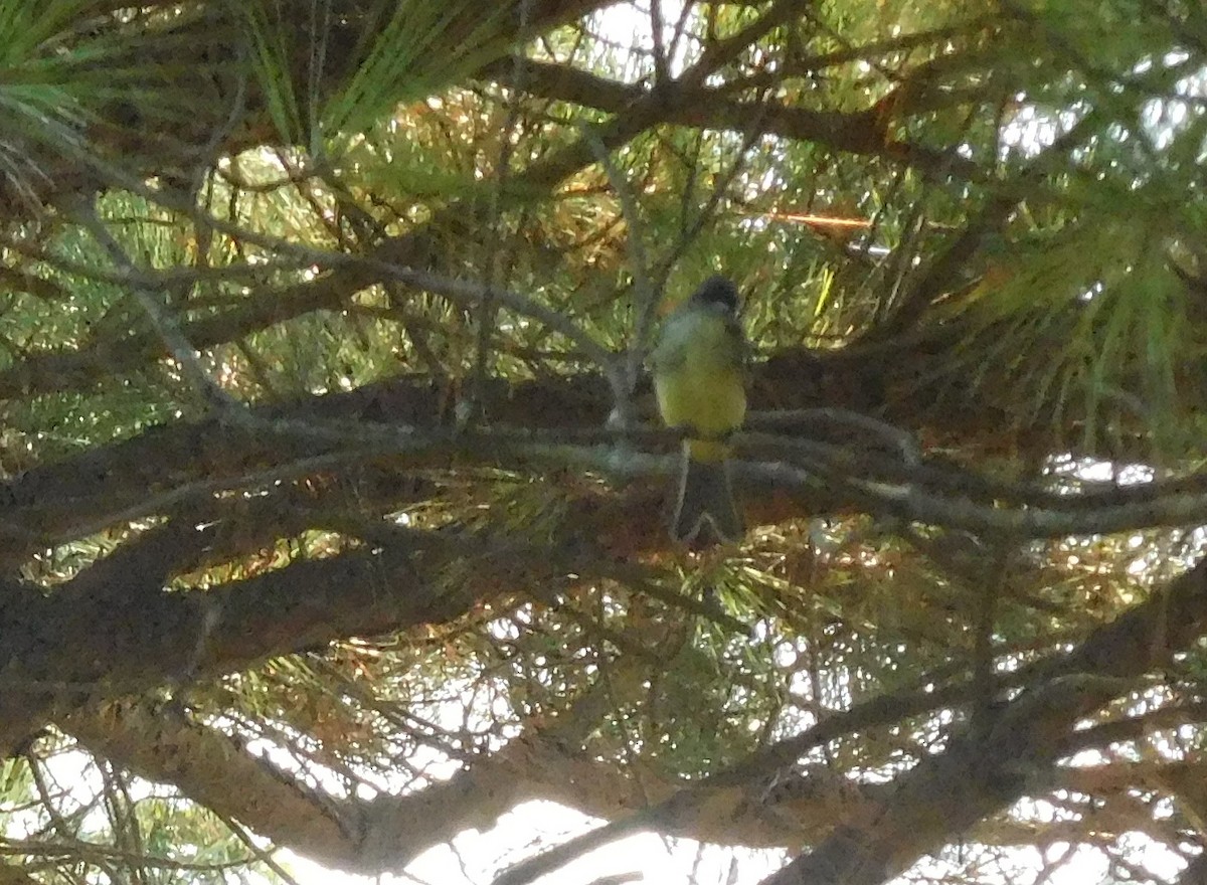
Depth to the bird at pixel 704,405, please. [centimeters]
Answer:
Approx. 186.4 cm.
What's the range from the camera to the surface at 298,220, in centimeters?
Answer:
Approx. 184.9 cm.
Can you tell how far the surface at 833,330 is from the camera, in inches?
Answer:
Approx. 73.0 in.
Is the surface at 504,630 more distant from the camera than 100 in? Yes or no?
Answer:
No.
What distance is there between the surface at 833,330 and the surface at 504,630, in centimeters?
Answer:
Approx. 41.7 cm.
